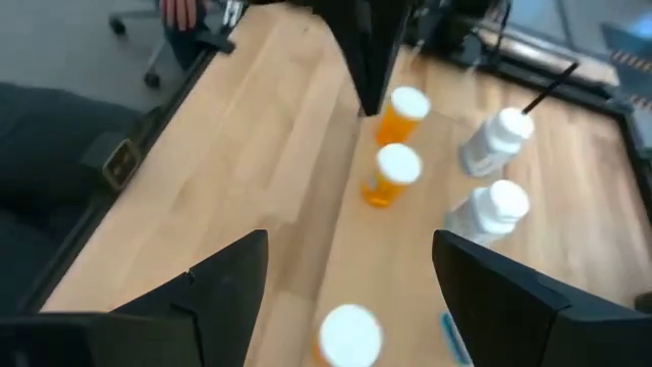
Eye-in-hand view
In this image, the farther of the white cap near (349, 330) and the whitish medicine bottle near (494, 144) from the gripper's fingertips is the whitish medicine bottle.
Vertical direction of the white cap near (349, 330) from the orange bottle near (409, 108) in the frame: down
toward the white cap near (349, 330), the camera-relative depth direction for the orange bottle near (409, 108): closer
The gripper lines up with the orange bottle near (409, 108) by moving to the right.
